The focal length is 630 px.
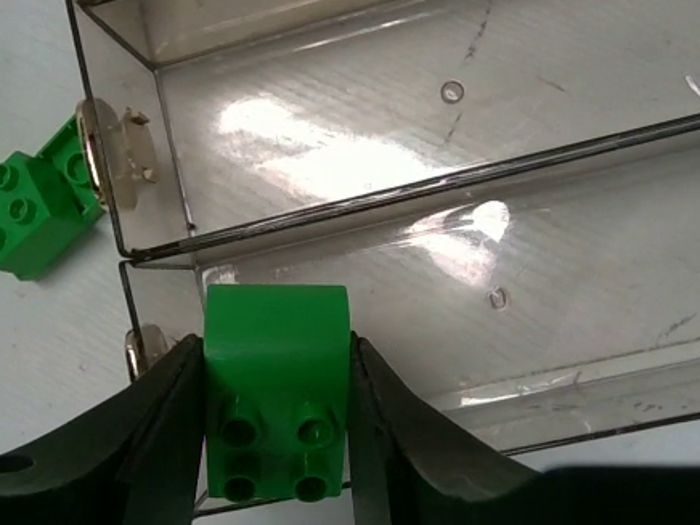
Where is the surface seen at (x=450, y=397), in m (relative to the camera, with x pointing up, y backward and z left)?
(-0.050, -0.236, -0.037)

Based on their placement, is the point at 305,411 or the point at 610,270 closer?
the point at 305,411

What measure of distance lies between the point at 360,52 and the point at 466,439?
18.5cm

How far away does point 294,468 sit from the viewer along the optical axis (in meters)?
0.142

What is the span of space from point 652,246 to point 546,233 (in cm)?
3.7

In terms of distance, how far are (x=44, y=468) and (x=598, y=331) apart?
0.206 meters

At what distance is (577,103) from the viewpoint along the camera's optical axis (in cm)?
23.6

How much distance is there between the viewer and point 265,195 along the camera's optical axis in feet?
0.795

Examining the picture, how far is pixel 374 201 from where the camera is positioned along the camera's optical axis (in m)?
0.180

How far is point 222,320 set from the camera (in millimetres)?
136

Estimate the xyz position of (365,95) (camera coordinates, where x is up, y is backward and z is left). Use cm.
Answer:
(6.3, -24.1, -0.5)

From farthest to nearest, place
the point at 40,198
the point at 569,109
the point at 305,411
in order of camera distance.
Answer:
the point at 569,109, the point at 40,198, the point at 305,411

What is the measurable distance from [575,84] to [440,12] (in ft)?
0.184

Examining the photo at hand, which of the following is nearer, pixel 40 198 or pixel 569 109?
pixel 40 198

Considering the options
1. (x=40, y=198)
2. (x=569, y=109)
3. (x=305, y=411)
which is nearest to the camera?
(x=305, y=411)

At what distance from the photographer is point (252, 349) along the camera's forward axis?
5.17 inches

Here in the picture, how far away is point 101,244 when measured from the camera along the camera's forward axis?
246mm

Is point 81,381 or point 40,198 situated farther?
point 81,381

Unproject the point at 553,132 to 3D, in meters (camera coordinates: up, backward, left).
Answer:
(0.047, -0.236, -0.074)

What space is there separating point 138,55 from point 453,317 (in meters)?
0.151

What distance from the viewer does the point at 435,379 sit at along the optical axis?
0.236 meters

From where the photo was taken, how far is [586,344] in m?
0.234

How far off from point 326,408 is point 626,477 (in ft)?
0.350
